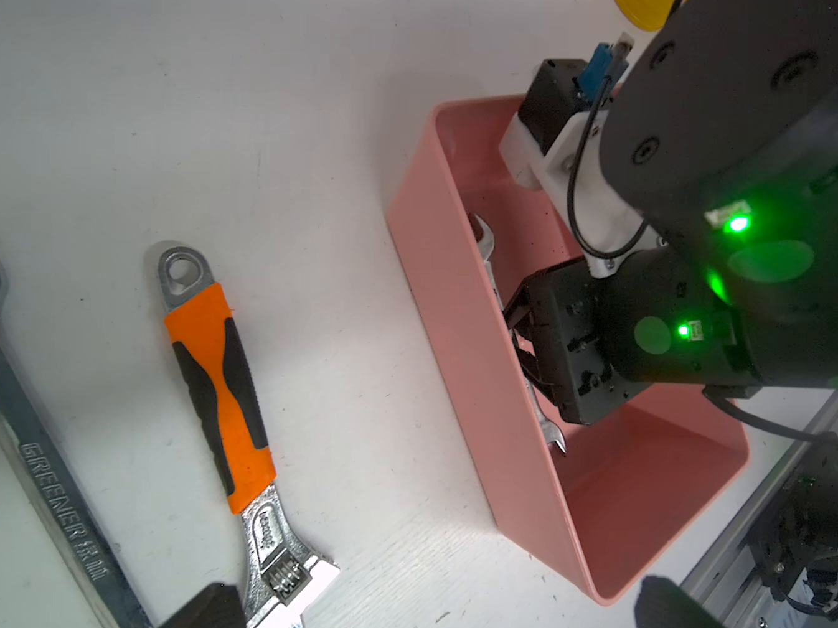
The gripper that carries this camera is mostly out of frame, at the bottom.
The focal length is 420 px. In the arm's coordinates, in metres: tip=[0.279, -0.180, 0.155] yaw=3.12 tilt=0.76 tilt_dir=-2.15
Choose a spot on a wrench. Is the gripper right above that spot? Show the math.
Wrench: at (289, 574)
Going straight down, the gripper lands at: (320, 504)
Gap right in the picture ≈ -0.015 m
Gap up in the picture ≈ -0.028 m
Picture right, in the arm's axes = (cos(yaw), sin(yaw)) = (cos(3.12), sin(3.12)) = (-1.000, 0.022)
Picture up, in the arm's axes = (-sin(yaw), cos(yaw)) = (-0.022, -1.000)
Move = gap right · picture right + gap up · picture up = -0.015 · (-1.000, 0.022) + (-0.028) · (-0.022, -1.000) = (0.016, 0.028) m
Target = tip + move = (0.279, -0.180) + (0.016, 0.028) = (0.295, -0.152) m
Length of the move = √(0.016² + 0.028²) = 0.032 m
Lined up (within 0.02 m)? 0.032 ≥ 0.02, so no
